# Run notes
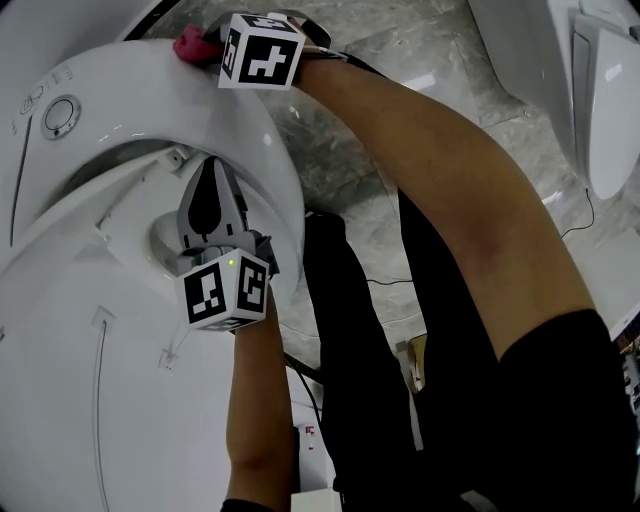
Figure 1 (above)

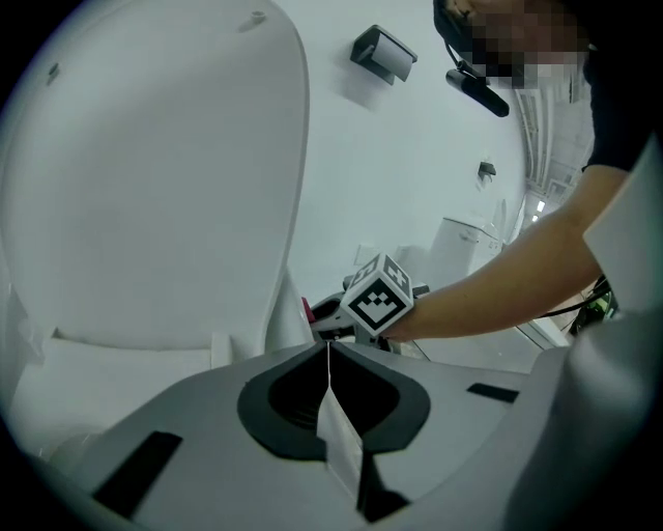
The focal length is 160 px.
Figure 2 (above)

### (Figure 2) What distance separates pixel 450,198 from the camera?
Roughly 27.5 inches

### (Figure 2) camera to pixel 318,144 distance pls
Roughly 14.2 inches

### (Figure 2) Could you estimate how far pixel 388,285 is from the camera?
Roughly 5.7 inches

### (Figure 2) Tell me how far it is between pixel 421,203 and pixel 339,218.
Roughly 16.6 inches

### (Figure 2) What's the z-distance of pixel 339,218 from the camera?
Roughly 20.0 inches

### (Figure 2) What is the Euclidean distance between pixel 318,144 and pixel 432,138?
Roughly 20.4 inches

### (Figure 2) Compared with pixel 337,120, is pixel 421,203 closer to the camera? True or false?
False

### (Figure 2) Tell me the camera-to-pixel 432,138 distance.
Roughly 18.6 inches

